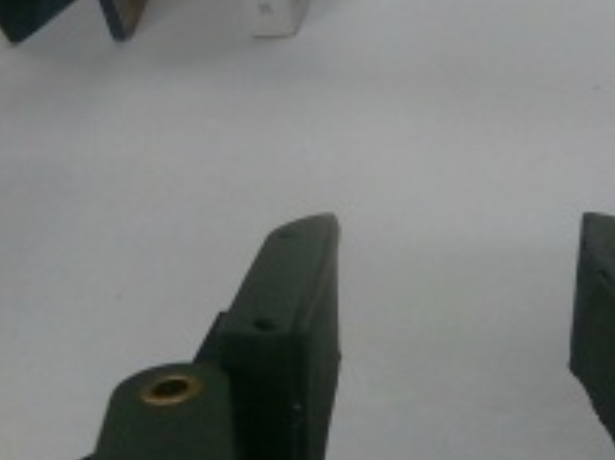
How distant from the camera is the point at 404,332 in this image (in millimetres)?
162

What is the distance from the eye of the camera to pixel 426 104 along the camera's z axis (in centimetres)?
21.4

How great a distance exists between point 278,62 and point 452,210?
98 mm

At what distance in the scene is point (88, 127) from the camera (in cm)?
25.0

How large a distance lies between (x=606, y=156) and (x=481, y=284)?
0.177 feet

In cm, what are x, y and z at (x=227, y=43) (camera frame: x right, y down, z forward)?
(-2.9, -6.9, 26.5)

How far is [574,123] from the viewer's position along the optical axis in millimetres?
192

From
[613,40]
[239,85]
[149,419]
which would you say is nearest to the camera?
[149,419]

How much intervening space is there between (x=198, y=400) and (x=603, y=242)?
5.3 centimetres

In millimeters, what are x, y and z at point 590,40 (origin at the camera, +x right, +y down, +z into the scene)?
(92, -62, 216)

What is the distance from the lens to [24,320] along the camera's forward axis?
0.645 feet

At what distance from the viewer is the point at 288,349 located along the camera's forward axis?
74 mm

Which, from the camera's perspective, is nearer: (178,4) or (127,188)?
(127,188)

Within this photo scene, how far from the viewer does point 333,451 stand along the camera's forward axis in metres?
0.15

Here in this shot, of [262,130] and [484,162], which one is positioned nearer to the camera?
[484,162]

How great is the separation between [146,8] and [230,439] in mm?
267

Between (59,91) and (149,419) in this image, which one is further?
(59,91)

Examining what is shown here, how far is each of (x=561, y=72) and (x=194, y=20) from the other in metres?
0.15

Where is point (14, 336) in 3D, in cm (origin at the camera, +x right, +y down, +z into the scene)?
(-7.5, 2.8, 19.3)

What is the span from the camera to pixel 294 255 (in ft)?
0.30

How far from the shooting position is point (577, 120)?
0.635 feet

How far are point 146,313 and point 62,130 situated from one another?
0.317 ft

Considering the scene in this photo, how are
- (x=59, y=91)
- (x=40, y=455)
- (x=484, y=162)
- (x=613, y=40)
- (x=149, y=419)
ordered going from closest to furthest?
(x=149, y=419)
(x=40, y=455)
(x=484, y=162)
(x=613, y=40)
(x=59, y=91)
